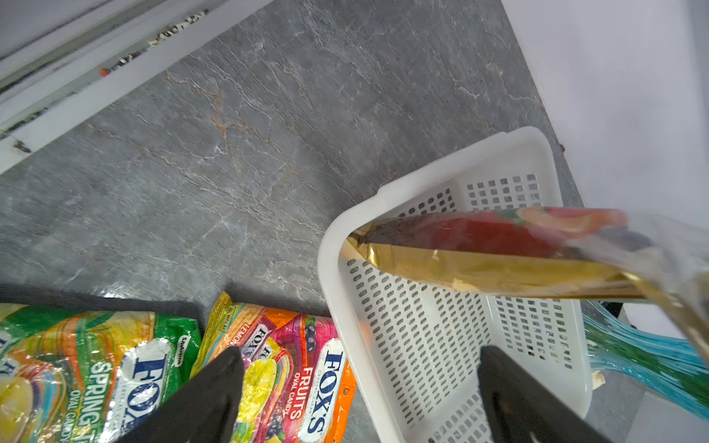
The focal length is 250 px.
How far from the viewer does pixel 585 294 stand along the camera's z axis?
0.111 metres

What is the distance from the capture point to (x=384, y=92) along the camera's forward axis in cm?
29.5

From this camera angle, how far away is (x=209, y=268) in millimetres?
231

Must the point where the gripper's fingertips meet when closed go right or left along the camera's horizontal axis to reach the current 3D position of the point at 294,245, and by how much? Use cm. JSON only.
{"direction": "left", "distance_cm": 6.6}

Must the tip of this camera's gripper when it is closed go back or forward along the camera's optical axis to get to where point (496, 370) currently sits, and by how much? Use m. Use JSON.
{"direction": "back", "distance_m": 0.017}

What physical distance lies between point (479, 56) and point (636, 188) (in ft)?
1.127

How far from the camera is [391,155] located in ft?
0.994

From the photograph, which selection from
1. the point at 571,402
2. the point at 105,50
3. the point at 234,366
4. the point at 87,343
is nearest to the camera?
the point at 234,366

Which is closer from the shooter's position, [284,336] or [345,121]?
[284,336]

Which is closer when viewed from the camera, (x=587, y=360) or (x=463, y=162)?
(x=463, y=162)

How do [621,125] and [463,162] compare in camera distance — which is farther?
[621,125]

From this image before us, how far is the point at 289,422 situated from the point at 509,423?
235mm

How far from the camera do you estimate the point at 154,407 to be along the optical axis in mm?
202

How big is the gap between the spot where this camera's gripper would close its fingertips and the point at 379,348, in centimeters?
23.6

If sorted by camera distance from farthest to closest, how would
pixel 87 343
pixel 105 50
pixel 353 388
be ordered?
pixel 353 388 > pixel 105 50 > pixel 87 343

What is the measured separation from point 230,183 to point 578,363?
1.537ft

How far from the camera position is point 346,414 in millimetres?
276

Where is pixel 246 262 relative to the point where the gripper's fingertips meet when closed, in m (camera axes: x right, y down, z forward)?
(-0.108, -0.010, 0.148)

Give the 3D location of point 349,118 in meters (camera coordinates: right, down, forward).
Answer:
(-0.008, -0.105, 0.279)

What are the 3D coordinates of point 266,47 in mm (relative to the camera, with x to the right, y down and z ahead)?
(-88, -154, 240)

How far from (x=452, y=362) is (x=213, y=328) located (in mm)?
317

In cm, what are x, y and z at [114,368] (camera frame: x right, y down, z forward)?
(-18.3, 10.6, 18.7)

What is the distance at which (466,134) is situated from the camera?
1.150ft

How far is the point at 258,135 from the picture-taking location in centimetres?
24.1

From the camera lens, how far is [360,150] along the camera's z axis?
0.286 m

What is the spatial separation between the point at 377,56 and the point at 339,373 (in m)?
0.336

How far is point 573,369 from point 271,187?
0.442 meters
